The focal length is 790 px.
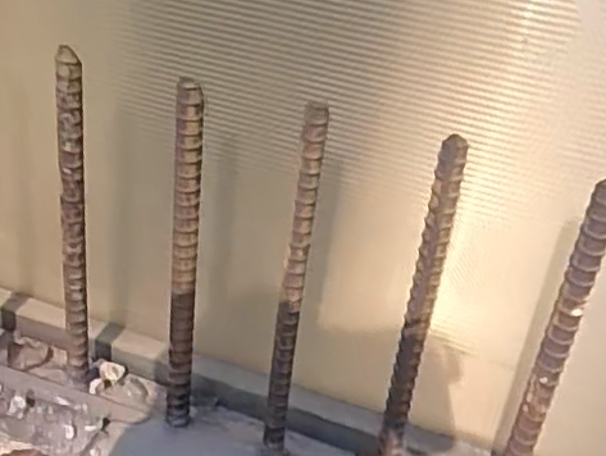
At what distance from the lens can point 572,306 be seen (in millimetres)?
555

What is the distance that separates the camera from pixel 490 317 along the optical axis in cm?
75.1

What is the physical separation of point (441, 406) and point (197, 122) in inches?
13.82

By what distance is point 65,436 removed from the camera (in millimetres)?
695

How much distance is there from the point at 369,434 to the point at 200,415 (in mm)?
163

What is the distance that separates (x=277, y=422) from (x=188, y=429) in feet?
0.32

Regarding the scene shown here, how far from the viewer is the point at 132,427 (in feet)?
2.37

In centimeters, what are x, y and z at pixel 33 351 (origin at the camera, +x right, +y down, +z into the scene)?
(-27.7, 12.7, 79.9)

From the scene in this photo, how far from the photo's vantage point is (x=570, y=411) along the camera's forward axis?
2.355 feet

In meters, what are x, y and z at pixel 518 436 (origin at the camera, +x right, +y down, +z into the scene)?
(0.164, 0.159, 0.620)

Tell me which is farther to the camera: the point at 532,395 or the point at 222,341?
the point at 222,341

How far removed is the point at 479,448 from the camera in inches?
29.03

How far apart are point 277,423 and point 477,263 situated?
22.8 cm

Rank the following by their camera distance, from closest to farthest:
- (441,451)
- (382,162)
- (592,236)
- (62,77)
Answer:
1. (592,236)
2. (62,77)
3. (382,162)
4. (441,451)

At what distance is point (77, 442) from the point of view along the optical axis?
69.6 cm

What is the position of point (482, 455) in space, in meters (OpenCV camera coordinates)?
(0.162, 0.206, 0.734)

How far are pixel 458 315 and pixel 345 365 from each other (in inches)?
4.58

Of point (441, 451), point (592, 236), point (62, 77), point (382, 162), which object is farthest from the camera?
point (441, 451)

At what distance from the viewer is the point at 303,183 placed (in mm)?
577

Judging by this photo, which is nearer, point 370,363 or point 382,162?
point 382,162

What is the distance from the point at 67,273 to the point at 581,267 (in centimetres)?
41.7

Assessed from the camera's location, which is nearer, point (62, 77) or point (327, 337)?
point (62, 77)

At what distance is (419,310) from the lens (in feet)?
1.95
